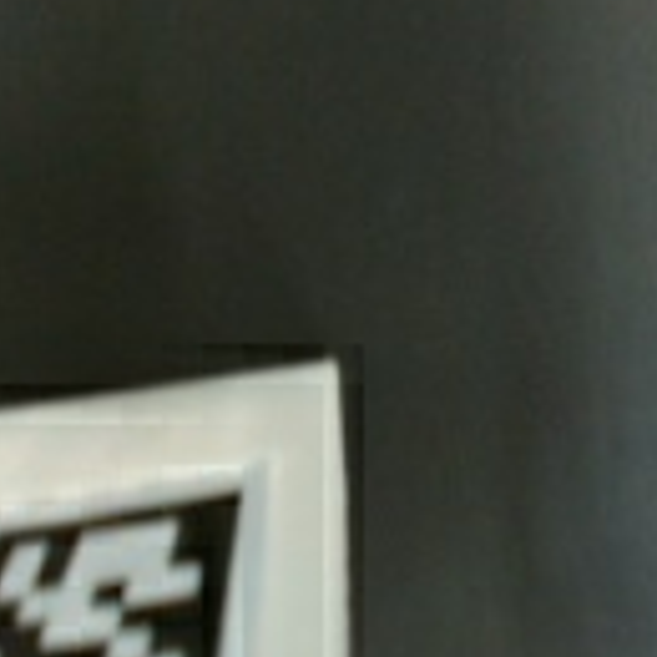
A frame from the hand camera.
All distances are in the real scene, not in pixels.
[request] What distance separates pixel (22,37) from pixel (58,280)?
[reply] Approximately 1.3 cm
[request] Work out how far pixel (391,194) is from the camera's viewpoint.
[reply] Approximately 7.7 cm
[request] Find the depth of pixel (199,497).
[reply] Approximately 6.7 cm
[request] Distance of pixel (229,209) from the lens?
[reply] Approximately 7.8 cm
